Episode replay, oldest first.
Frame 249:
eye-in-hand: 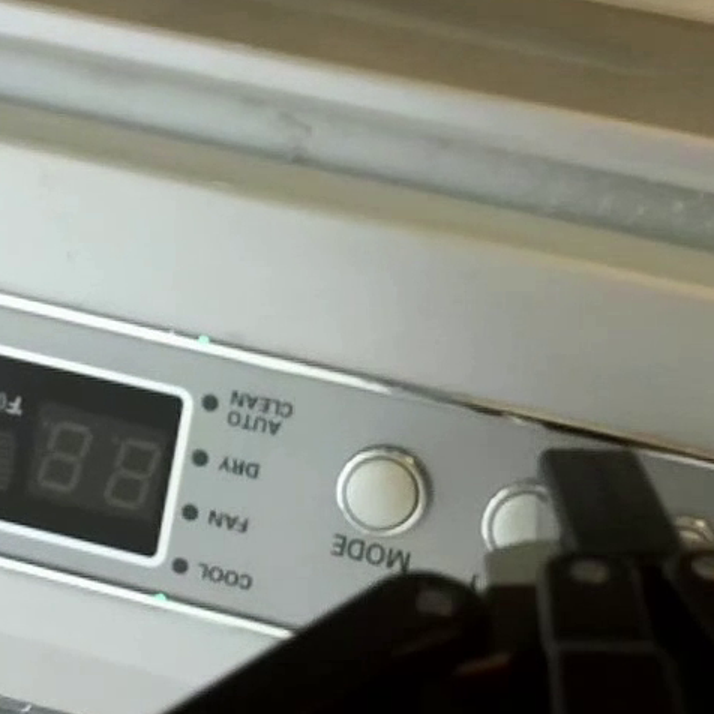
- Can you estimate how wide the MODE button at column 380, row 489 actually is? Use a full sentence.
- To grasp the MODE button at column 380, row 489, the gripper must open about 0.015 m.
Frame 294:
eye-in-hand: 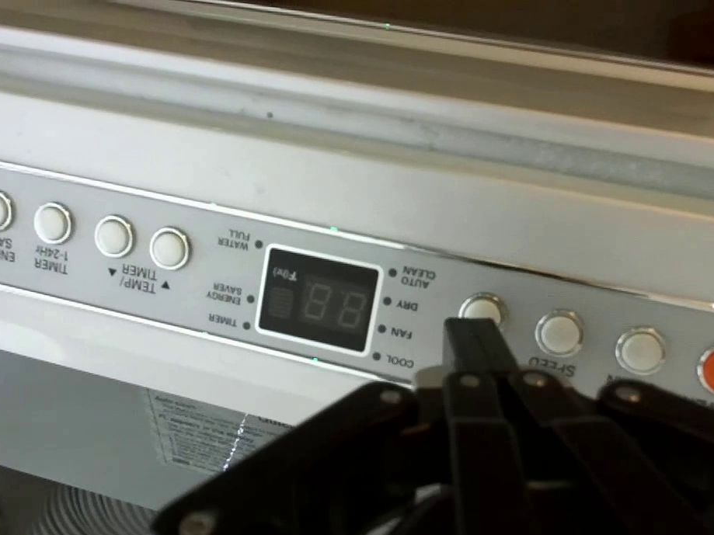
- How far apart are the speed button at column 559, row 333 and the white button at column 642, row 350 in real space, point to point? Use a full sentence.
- The vector from the speed button at column 559, row 333 to the white button at column 642, row 350 has a length of 0.027 m.
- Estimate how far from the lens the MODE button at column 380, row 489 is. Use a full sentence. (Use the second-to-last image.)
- The camera is separated from the MODE button at column 380, row 489 by 0.189 m.
